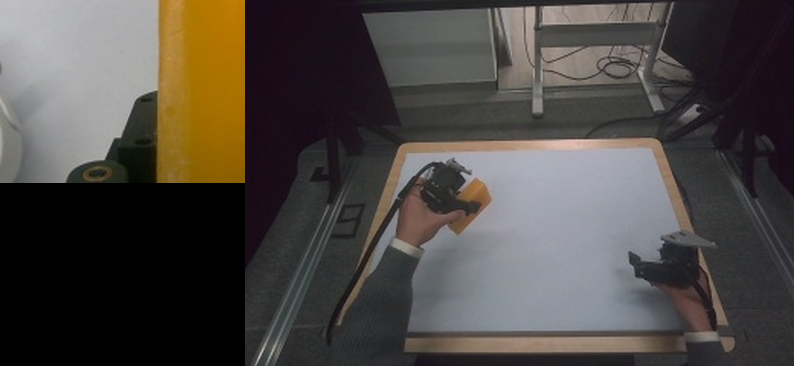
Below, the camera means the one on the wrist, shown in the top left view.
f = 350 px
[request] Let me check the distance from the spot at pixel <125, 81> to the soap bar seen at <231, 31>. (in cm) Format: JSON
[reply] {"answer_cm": 17.1}
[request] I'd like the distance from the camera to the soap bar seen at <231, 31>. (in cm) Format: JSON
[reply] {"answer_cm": 7.4}
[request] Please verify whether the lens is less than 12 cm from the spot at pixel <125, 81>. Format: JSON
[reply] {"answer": false}
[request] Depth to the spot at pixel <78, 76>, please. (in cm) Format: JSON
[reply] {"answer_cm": 25.2}
